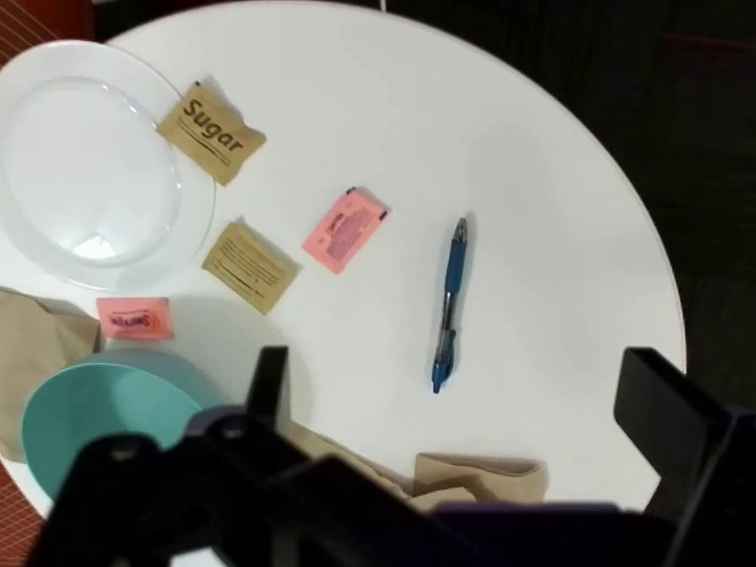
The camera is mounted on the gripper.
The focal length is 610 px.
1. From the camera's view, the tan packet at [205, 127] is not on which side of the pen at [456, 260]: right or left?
Right.
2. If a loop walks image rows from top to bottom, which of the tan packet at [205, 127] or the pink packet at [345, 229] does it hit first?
The tan packet.
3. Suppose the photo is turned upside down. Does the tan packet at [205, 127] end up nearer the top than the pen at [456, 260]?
No.
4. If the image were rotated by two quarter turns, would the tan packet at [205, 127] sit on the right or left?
Right.
